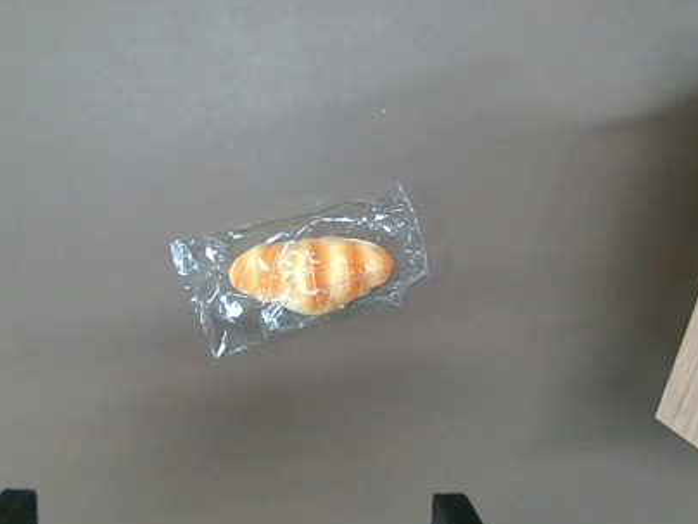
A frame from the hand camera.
From the lens, pixel 460,353 is about 57.3 cm away.
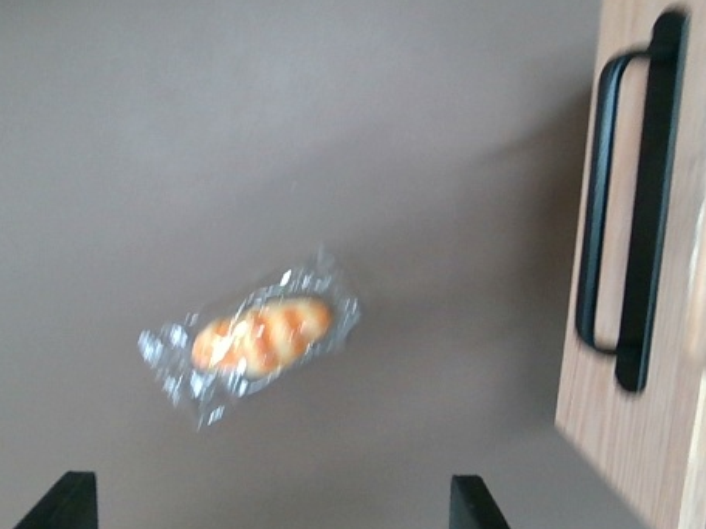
From the lens, pixel 81,410 is about 54.3 cm away.
